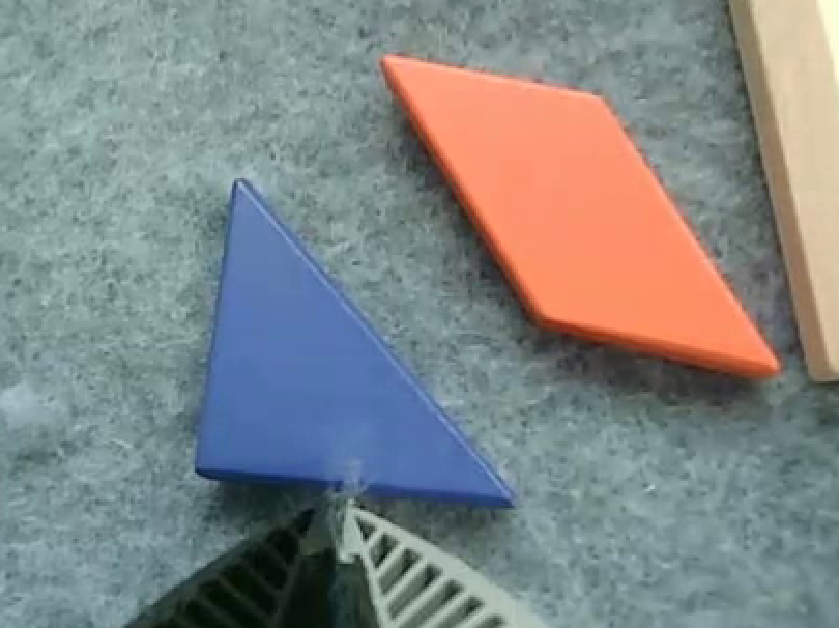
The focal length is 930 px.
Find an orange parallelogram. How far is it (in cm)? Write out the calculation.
Location: (576, 212)
Opposite edges: (501, 268), (649, 168)
Size in pixels = √((649 - 501)² + (268 - 168)²) = 179 px
Physical size ≈ 2.5 cm
Distance = focal length × physical size / size in pixels = 930 × 2.5 / 179 = 13.0 cm
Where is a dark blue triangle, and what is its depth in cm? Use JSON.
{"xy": [309, 380], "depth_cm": 13.4}
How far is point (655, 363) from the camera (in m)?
0.14
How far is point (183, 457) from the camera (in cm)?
14.5
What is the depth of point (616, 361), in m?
0.14
